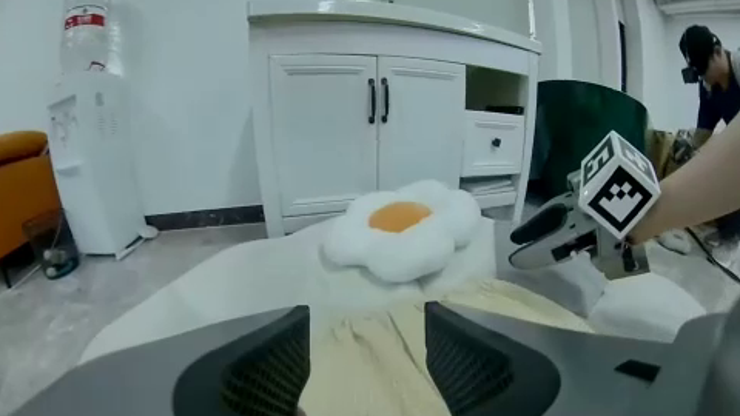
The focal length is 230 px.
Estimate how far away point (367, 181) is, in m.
0.686
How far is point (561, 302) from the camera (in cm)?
28.9
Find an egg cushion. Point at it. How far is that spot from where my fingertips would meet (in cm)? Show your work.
Where the fingertips would meet: at (382, 299), depth ≈ 11.0 cm
Egg cushion: at (403, 234), depth ≈ 40.3 cm
Forward = object depth − fingertip depth = 40.3 − 11.0 = 29.3 cm
Right of the fingertips ≈ 5.7 cm
Down from the fingertips ≈ 2.1 cm
Distance = √(forward² + right² + down²) = √(29.3² + 5.7² + 2.1²) = 29.9 cm
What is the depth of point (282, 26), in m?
0.502
